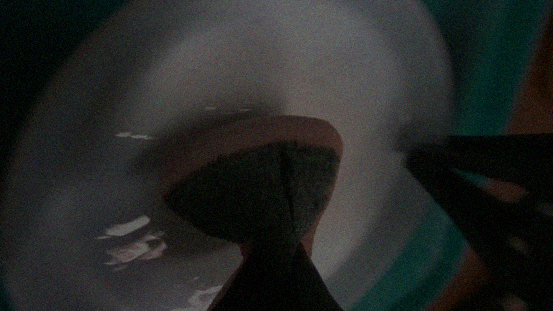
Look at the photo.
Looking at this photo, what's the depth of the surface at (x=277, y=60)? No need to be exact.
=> 106 mm
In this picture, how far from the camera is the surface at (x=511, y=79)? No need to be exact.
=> 186 mm
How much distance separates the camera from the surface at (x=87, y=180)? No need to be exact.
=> 86 mm
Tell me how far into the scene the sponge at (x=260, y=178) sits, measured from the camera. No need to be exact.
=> 81 mm
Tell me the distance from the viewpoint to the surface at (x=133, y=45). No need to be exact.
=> 81 mm
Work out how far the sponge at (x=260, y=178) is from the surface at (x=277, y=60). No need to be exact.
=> 50 mm
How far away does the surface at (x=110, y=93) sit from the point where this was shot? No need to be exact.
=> 80 mm
